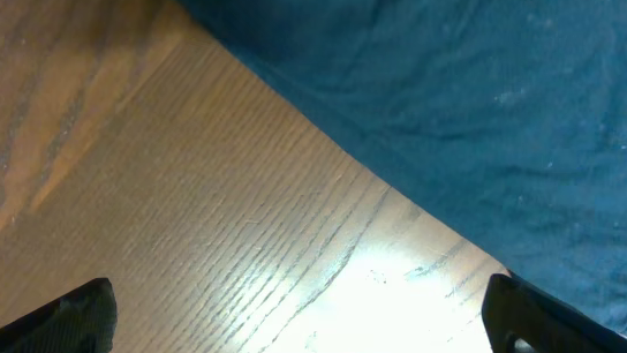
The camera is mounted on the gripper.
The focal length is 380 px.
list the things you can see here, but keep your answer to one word fabric
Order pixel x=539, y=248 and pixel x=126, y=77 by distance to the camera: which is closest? Pixel x=126, y=77.
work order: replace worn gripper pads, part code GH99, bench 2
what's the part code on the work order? it's GH99
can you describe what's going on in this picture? a piece of dark blue fabric is lying on a brown wooden surface with visible grain. bright light is glaring off the wood near the bottom, and two dark gripper fingertips poke in at the lower corners.
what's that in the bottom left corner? it's the tip of a dark gripper finger.
